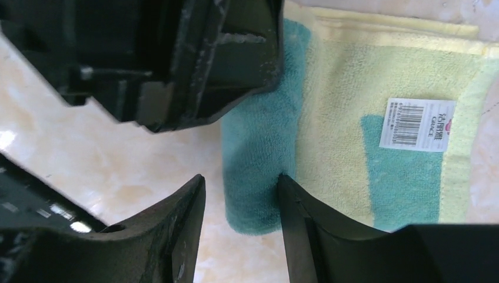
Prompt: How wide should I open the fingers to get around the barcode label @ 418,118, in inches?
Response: 1.5 in

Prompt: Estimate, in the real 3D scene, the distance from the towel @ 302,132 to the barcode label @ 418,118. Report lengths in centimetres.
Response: 6.8 cm

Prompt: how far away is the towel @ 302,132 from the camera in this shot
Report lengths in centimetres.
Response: 15.2 cm

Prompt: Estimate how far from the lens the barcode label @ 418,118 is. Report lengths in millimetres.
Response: 147 mm

